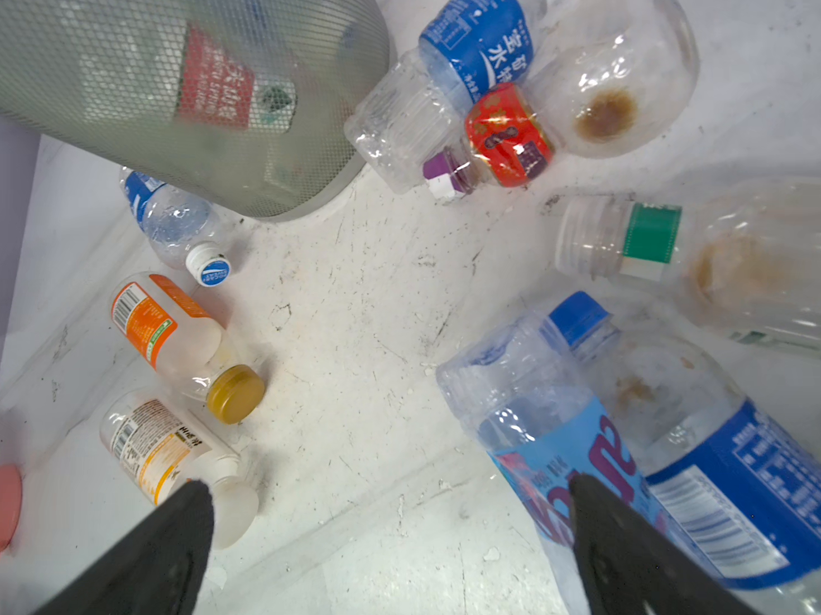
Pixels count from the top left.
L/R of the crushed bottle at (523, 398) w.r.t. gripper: Right.
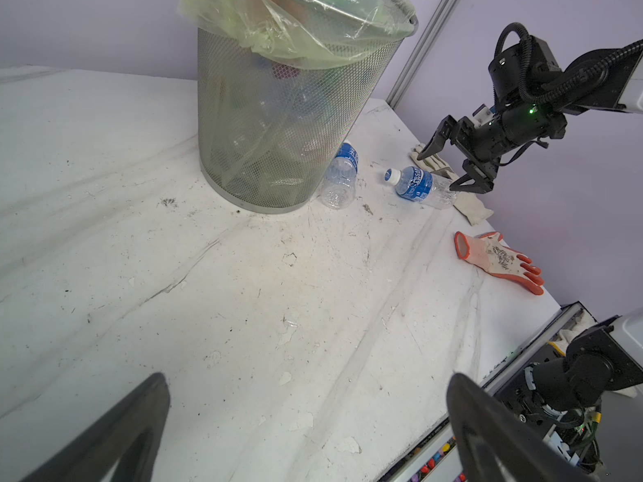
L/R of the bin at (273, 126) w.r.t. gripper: Left.
